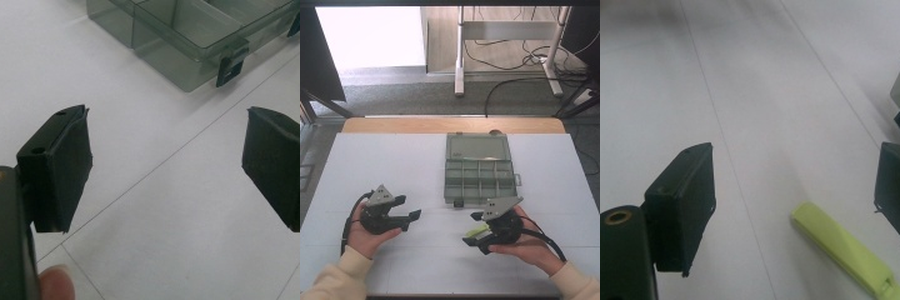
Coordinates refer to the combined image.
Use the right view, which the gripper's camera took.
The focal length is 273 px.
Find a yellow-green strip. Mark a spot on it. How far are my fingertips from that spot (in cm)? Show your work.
Where the fingertips would meet: at (792, 165), depth ≈ 11.2 cm
Yellow-green strip: at (844, 248), depth ≈ 13.3 cm
Forward = object depth - fingertip depth = 13.3 - 11.2 = 2.1 cm
Right of the fingertips ≈ 2.7 cm
Down from the fingertips ≈ 4.2 cm
Straight-line distance = √(forward² + right² + down²) = √(2.1² + 2.7² + 4.2²) = 5.4 cm
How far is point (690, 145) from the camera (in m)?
0.180
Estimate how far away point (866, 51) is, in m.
0.223
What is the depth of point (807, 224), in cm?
14.0
